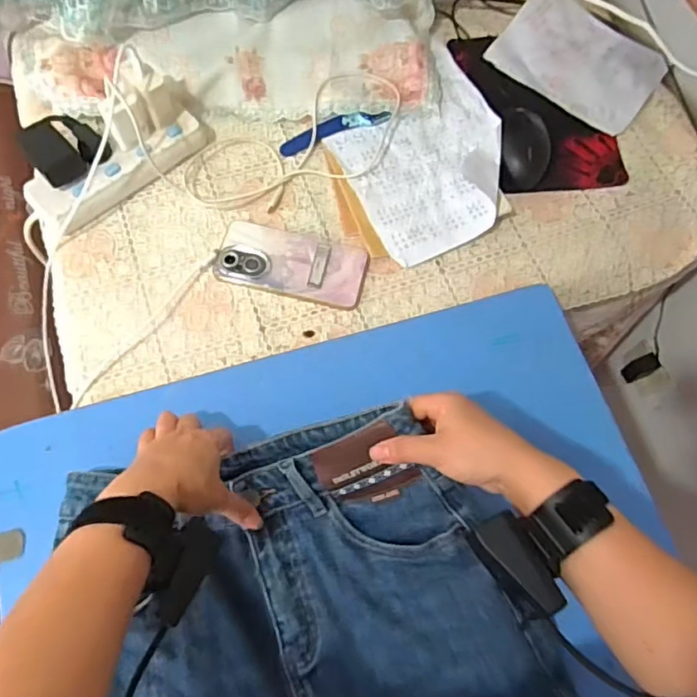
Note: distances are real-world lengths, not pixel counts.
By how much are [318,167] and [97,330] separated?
32.1cm

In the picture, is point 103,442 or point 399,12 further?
point 399,12

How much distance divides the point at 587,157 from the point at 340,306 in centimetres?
38.2

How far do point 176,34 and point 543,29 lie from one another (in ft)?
1.609

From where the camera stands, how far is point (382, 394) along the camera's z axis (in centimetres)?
61.6

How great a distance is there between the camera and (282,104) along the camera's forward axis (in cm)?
73.2

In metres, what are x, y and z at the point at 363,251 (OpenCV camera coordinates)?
(0.017, -0.112, 0.669)

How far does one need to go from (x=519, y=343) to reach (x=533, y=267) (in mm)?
109

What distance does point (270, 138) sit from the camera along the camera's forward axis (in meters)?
0.731

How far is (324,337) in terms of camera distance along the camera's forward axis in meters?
0.639

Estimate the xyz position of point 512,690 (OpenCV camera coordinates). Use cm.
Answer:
(13.0, 27.2, 46.5)

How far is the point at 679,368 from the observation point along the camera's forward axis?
94.6 cm

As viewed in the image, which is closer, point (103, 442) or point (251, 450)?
point (251, 450)

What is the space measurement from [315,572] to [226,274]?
1.093 ft

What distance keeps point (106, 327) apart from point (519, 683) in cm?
51.5

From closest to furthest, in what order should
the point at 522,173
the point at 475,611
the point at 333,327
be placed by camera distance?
the point at 475,611, the point at 333,327, the point at 522,173

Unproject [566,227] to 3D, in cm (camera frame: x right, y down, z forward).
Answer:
(26.5, -14.7, 70.9)

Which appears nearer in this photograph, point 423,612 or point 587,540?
point 587,540

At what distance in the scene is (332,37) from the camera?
29.46 inches

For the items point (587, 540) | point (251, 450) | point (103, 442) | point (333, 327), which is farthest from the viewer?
point (333, 327)

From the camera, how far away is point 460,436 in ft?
1.419

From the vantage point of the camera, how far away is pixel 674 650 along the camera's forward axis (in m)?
0.338

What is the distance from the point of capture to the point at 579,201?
724 millimetres
